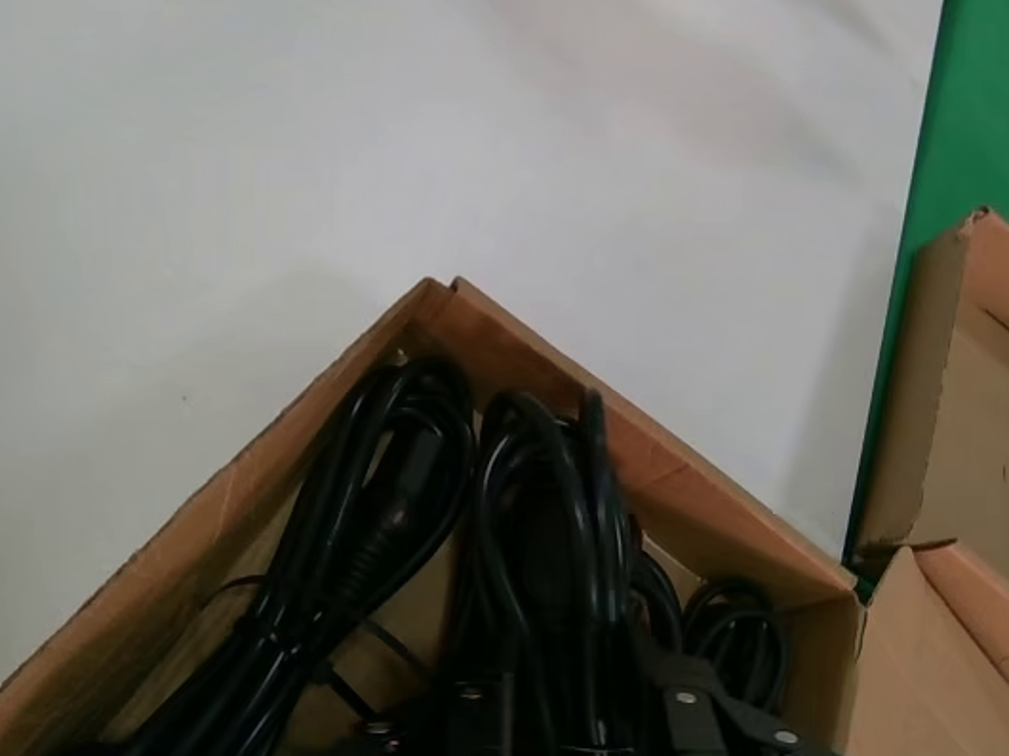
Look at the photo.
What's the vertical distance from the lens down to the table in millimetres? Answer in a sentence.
The camera is at 249 mm.
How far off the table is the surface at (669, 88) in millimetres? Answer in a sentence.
It's 0 mm up.
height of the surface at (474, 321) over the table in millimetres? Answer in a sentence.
It's 50 mm up.
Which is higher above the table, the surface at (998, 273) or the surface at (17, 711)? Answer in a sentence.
It's the surface at (17, 711).
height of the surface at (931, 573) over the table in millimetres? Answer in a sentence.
Its height is 31 mm.
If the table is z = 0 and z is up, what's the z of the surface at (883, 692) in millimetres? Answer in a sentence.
It's 44 mm up.
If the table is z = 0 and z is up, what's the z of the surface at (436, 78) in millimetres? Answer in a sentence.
Its height is 0 mm.
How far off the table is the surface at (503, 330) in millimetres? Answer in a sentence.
It's 55 mm up.
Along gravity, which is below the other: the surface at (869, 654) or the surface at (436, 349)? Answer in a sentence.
It's the surface at (436, 349).
